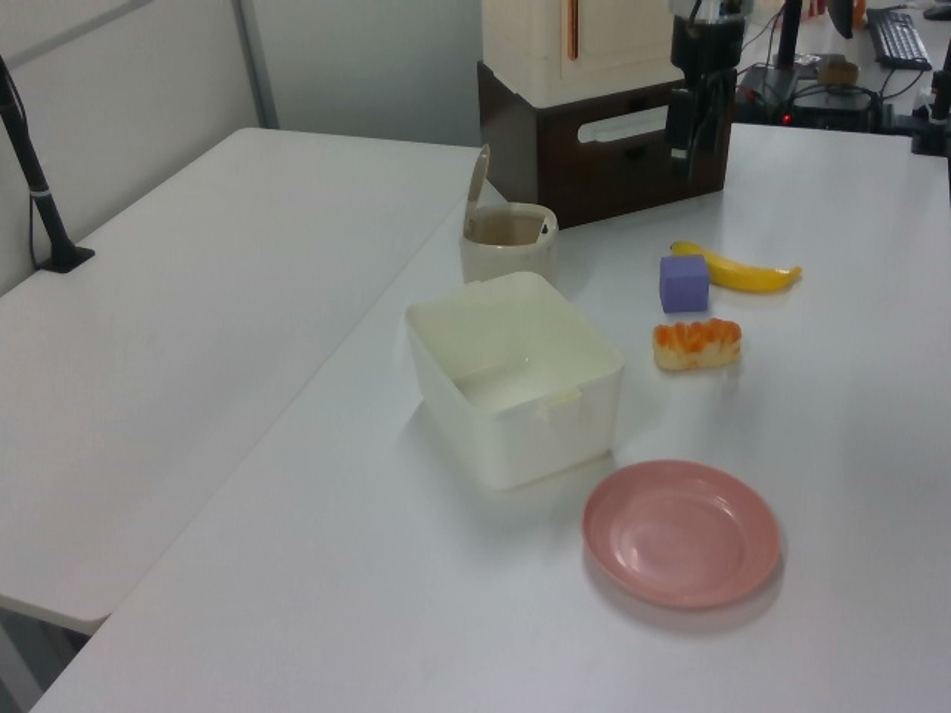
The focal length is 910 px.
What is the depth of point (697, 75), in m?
0.968
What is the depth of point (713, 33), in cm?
94.1
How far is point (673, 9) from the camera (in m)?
0.950
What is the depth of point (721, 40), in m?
0.947
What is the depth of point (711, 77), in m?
0.994
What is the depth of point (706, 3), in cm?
92.1
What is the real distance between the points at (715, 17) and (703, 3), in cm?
1.8
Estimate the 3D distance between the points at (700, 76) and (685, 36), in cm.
4.5
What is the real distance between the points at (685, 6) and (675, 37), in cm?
4.2
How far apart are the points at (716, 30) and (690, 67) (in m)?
0.045
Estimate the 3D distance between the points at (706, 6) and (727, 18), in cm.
3.4
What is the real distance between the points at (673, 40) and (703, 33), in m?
0.040
